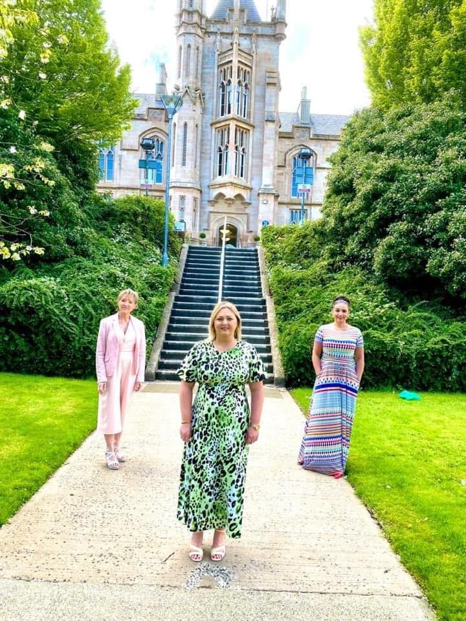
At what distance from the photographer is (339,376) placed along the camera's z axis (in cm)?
495

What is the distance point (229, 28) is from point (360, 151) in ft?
73.7

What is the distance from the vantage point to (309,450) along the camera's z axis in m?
5.07

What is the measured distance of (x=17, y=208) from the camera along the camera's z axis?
1127 cm

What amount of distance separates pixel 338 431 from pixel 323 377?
23.9 inches

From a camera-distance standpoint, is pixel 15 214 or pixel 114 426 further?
pixel 15 214

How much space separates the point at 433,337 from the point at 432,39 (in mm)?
11818

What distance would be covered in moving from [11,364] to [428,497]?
8191 mm

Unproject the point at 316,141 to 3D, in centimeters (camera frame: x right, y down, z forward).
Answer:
(685, -1383, 3669)

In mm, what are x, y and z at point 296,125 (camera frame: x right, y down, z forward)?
(5098, -14927, 36281)

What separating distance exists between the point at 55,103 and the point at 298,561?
55.3 ft

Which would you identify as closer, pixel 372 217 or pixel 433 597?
pixel 433 597

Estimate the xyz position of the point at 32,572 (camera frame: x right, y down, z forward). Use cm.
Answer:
(-132, 172, 296)

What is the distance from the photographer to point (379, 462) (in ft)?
17.1

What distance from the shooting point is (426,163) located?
40.3ft

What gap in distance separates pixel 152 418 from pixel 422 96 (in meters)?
14.6

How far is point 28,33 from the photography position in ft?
48.7

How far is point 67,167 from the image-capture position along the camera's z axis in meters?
16.3

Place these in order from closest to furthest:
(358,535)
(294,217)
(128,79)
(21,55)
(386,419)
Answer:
(358,535), (386,419), (21,55), (128,79), (294,217)

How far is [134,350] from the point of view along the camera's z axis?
5.13 meters

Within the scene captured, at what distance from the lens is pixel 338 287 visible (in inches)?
493

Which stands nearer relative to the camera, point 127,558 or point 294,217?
point 127,558

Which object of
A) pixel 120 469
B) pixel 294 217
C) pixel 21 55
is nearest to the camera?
pixel 120 469
